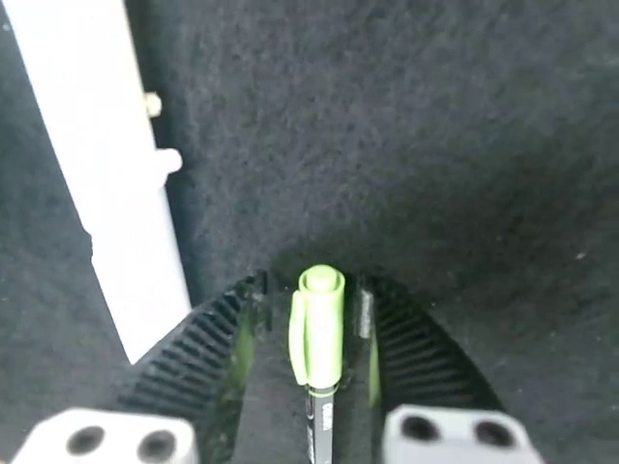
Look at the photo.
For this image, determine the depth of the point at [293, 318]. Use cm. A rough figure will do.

12 centimeters

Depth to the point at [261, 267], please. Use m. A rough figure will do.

0.12 meters

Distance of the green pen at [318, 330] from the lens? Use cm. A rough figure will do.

12 centimeters

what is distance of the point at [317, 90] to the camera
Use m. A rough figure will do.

0.09 meters

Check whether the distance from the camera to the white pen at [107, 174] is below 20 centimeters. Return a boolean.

true

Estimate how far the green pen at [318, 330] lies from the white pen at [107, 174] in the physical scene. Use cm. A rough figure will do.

7 centimeters

